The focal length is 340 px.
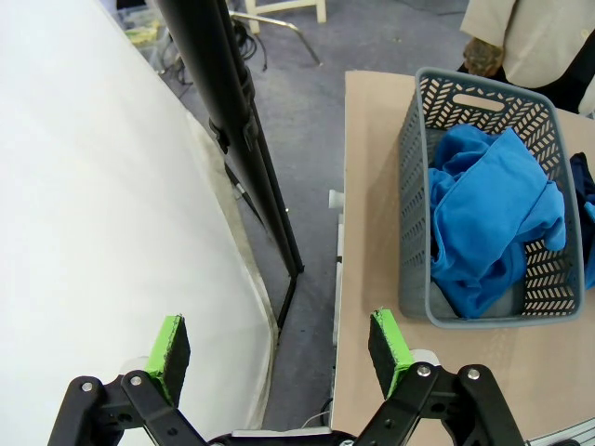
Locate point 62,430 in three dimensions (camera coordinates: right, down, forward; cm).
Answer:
(-6.3, 5.6, 6.3)

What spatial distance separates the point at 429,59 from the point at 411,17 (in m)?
0.350

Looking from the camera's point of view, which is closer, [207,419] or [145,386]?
[145,386]

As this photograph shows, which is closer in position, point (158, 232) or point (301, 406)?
point (158, 232)

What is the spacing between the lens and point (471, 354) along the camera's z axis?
0.399 meters

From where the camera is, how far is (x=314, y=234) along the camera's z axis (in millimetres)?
1361

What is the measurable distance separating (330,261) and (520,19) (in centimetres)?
106.5

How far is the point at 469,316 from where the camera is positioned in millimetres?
392

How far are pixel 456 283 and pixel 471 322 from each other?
108mm

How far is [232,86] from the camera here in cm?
18.5

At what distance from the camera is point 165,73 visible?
1591mm

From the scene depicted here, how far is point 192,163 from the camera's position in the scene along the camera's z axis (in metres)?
1.195

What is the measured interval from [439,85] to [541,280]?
0.297 meters

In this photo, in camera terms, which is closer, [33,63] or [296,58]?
[33,63]

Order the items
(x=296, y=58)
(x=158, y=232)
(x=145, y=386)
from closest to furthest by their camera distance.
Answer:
(x=145, y=386) < (x=158, y=232) < (x=296, y=58)

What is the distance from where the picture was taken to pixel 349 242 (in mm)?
442

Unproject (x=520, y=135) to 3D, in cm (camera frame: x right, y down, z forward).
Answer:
(34.9, -14.1, 43.3)

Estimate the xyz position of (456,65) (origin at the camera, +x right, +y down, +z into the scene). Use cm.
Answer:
(86.9, -86.9, 154.7)

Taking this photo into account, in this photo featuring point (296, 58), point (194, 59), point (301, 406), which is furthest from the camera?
point (296, 58)

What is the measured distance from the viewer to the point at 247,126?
0.221 metres

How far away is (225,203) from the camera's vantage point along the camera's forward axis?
134.3 centimetres

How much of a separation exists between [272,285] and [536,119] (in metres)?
1.098

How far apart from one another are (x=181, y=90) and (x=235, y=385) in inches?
55.18
